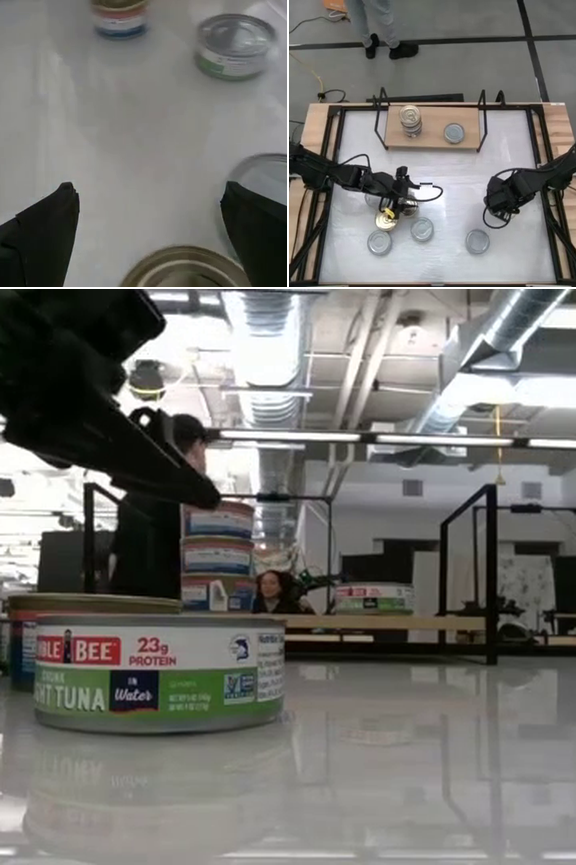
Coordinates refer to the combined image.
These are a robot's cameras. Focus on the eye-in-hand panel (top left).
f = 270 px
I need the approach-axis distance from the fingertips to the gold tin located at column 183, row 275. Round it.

About 2 centimetres.

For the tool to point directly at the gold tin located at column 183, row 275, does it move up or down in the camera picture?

Down.

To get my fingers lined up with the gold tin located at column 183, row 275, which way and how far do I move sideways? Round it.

Right 2 centimetres.

